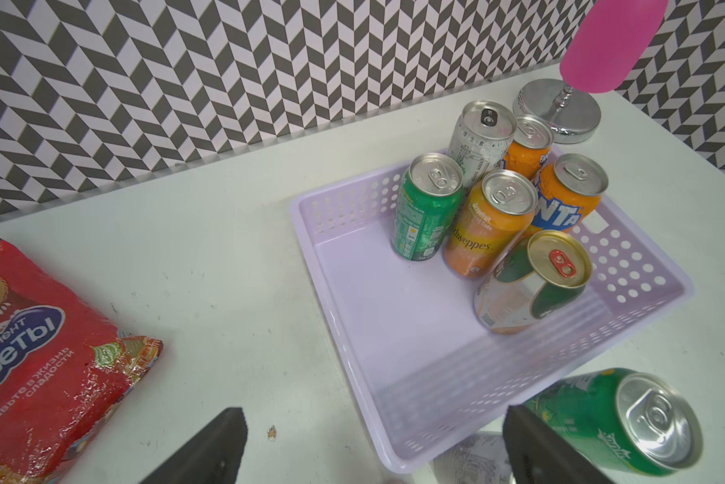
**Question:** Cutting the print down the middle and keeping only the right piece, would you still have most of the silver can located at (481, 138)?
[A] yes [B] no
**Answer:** A

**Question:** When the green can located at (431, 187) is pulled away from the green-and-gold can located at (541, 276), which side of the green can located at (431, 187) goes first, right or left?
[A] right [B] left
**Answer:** B

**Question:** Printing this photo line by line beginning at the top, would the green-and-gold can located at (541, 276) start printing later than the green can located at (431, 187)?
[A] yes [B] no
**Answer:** A

